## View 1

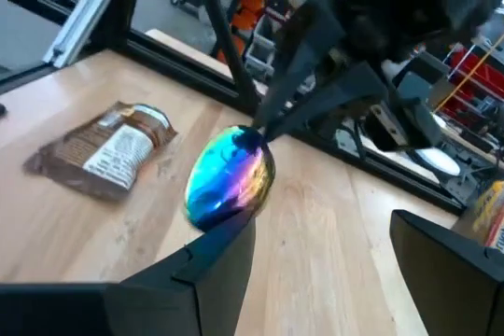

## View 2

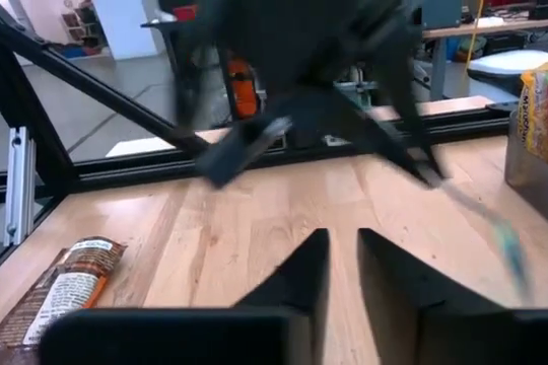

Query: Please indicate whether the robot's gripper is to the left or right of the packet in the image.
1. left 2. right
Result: 2
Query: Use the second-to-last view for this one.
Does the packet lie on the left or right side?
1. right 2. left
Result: 2
